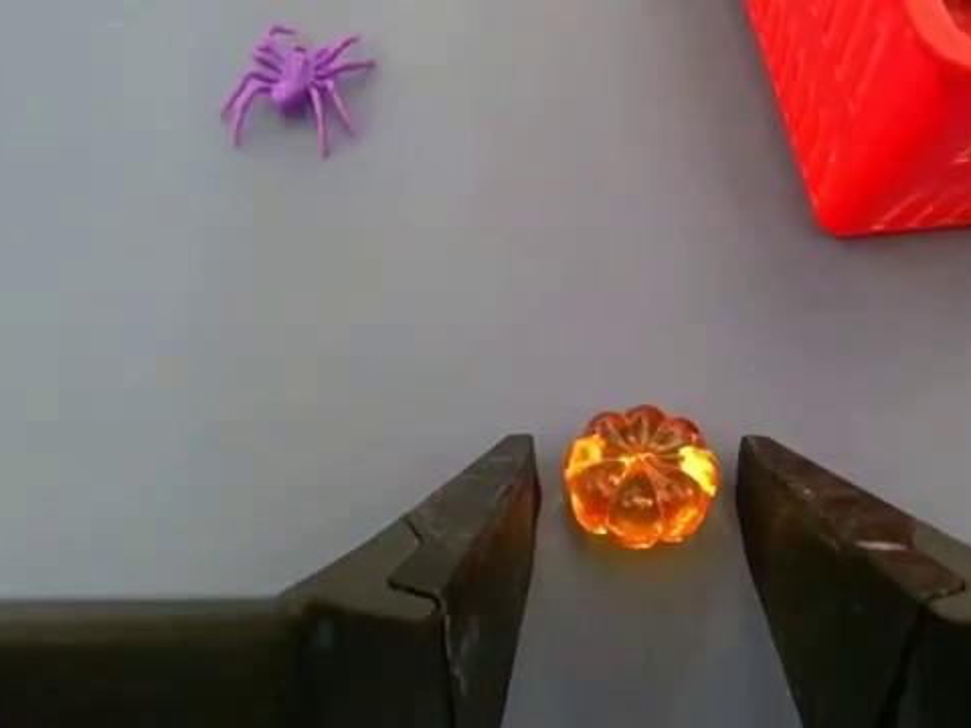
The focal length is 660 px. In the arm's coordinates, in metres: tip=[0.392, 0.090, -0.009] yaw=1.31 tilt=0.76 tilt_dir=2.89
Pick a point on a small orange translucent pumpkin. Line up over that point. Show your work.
Small orange translucent pumpkin: pixel (638, 480)
Where the gripper would land: (633, 475)
Gap right in the picture ≈ 0.000 m
Gap up in the picture ≈ -0.003 m
Picture right, in the arm's axes = (cos(yaw), sin(yaw)) = (cos(1.31), sin(1.31)) = (0.258, 0.966)
Picture up, in the arm's axes = (-sin(yaw), cos(yaw)) = (-0.966, 0.258)
Move = gap right × picture right + gap up × picture up = 0.000 × (0.258, 0.966) + (-0.003) × (-0.966, 0.258) = (0.003, -0.001) m
New position = tip + move = (0.392, 0.090) + (0.003, -0.001) = (0.395, 0.089) m
Length of the move = √(0.003² + (-0.001)²) = 0.003 m
Lined up before moving (within 0.02 m)? 0.003 < 0.02, so yes
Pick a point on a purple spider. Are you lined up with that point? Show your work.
Purple spider: pixel (296, 87)
Where the gripper would land: (633, 475)
Gap right in the picture ≈ -0.067 m
Gap up in the picture ≈ 0.079 m
Picture right, in the arm's axes = (cos(yaw), sin(yaw)) = (cos(1.31), sin(1.31)) = (0.258, 0.966)
Picture up, in the arm's axes = (-sin(yaw), cos(yaw)) = (-0.966, 0.258)
Move = gap right × picture right + gap up × picture up = -0.067 × (0.258, 0.966) + 0.079 × (-0.966, 0.258) = (-0.094, -0.044) m
New position = tip + move = (0.392, 0.090) + (-0.094, -0.044) = (0.298, 0.046) m
Length of the move = √((-0.094)² + (-0.044)²) = 0.104 m
Lined up (within 0.02 m)? 0.104 ≥ 0.02, so no
